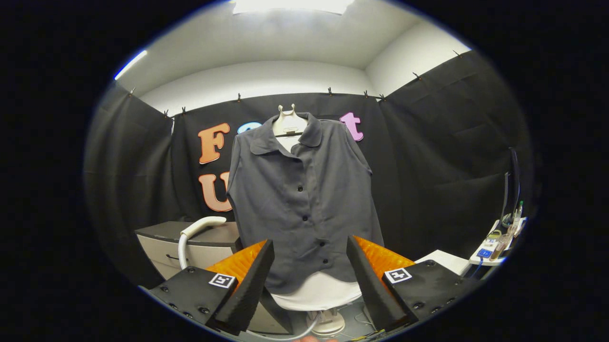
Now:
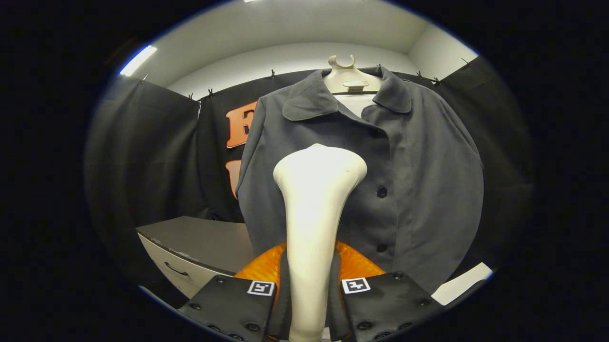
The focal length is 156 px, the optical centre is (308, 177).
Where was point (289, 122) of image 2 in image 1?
[254, 155]
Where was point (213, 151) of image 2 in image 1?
[186, 166]
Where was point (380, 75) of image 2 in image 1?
[307, 119]
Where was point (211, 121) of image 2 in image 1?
[184, 138]
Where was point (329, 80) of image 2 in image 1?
[276, 125]
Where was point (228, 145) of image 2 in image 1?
[201, 161]
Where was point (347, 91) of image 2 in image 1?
[285, 134]
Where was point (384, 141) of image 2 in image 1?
[300, 164]
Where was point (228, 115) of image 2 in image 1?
[200, 134]
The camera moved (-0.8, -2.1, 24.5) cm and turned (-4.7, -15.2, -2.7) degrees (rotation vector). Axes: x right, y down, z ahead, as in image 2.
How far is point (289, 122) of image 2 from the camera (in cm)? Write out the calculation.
In image 1: (254, 155)
Lens distortion: too large to triangulate
Estimated depth ≈ 23.3 cm
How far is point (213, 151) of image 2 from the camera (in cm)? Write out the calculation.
In image 1: (186, 166)
Lens distortion: too large to triangulate
Estimated depth ≈ 100.7 cm
